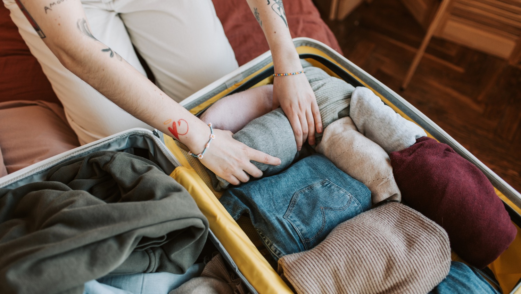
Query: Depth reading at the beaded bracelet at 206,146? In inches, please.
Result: 27.7 inches
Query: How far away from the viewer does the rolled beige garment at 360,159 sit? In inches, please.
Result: 27.0 inches
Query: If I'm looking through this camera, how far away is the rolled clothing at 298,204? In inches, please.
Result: 25.8 inches
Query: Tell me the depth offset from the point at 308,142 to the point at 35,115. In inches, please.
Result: 5.5 inches
